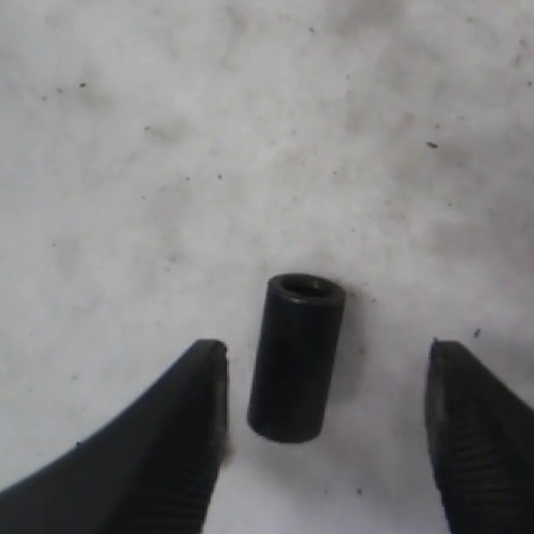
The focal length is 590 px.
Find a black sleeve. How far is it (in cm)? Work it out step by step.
Position in the image: (297, 360)
Endpoints: (281, 442), (310, 275)
Size in pixels = √((310 - 281)² + (442 - 275)²) = 169 px
True size ≈ 3.8 cm
Depth = focal length × true size / size in pixels = 590 × 3.8 / 169 = 13.3 cm
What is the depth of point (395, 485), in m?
0.146
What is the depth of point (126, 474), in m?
0.071
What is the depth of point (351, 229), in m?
0.136
